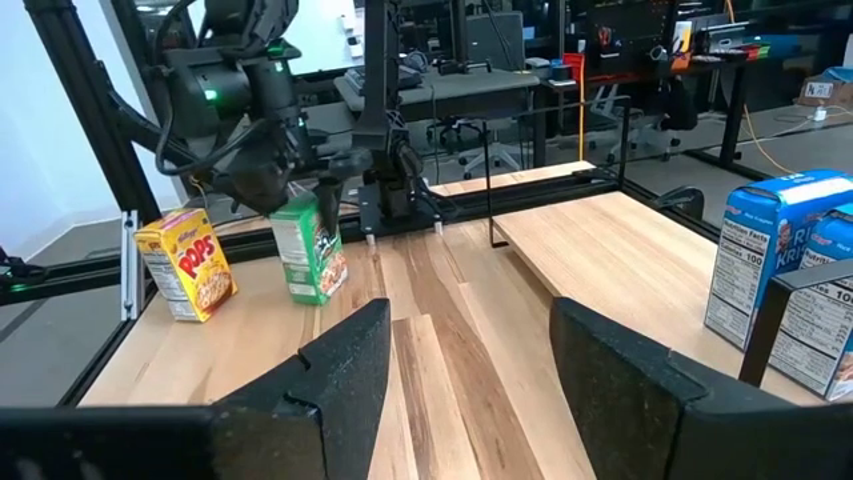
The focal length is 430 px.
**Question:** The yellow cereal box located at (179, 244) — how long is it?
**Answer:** It's 128 mm long.

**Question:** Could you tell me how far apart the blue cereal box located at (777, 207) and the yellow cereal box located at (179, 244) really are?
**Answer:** About 561 mm apart.

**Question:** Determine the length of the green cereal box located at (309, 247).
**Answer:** It comes to about 131 mm.

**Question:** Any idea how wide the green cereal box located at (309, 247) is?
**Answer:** 78 mm wide.

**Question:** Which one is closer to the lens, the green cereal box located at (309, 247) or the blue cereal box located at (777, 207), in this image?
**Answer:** That's the blue cereal box.

